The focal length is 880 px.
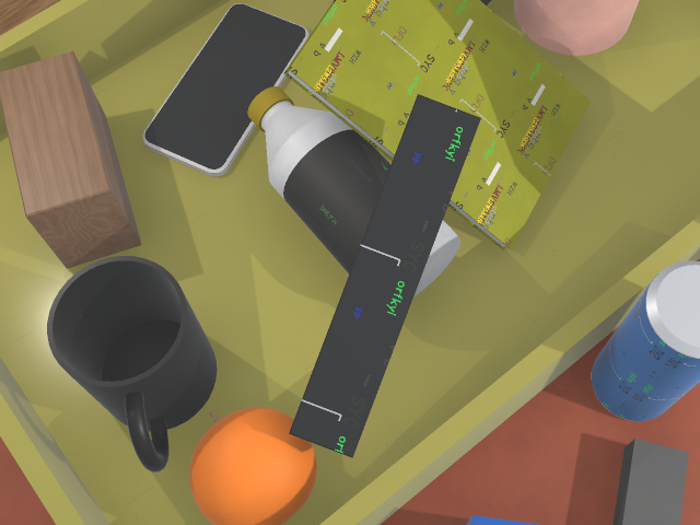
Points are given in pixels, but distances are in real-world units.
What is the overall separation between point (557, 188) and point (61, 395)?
36.2 cm

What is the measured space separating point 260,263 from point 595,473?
25.5 cm

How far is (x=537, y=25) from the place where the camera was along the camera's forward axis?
25.86 inches

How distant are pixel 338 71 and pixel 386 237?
13.4 centimetres

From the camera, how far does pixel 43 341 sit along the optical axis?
0.584 m

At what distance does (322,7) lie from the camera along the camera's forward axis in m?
0.692

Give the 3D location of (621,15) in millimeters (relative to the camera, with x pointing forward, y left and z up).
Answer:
(636, -196, 178)

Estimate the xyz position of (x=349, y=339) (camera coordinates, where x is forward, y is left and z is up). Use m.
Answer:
(0.472, 0.000, -0.041)

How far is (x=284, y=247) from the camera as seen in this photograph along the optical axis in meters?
0.607

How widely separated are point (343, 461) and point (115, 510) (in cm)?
14.2

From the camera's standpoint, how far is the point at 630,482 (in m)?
0.515

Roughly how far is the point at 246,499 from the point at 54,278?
0.744ft

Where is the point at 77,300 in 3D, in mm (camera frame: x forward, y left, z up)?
(507, 156, -22)

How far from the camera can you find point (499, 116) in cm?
59.7

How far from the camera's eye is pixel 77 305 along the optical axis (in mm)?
510

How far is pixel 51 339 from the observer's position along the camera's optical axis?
0.479 meters

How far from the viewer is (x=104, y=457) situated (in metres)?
0.551
